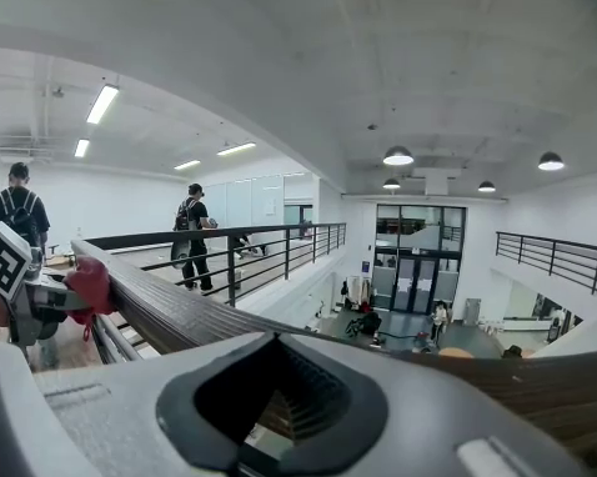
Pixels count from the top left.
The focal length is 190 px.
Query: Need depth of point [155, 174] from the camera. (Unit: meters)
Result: 5.224 meters
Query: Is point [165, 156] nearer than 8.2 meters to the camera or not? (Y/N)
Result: Y
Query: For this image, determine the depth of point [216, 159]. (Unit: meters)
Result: 5.978 meters
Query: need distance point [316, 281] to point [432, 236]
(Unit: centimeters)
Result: 571.9 centimeters
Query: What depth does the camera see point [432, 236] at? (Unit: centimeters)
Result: 654.1 centimeters
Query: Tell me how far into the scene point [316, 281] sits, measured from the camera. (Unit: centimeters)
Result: 356.8 centimeters
